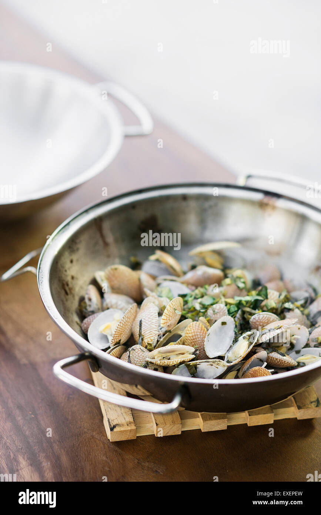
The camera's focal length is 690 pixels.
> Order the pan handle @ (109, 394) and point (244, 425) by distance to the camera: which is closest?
pan handle @ (109, 394)
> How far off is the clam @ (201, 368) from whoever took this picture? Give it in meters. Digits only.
0.666
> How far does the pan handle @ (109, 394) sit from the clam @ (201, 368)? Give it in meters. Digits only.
0.106
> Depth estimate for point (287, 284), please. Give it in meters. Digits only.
0.822
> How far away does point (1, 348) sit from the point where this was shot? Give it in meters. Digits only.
0.786
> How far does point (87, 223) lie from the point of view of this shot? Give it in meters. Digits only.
0.806
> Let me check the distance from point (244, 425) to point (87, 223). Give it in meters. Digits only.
0.290
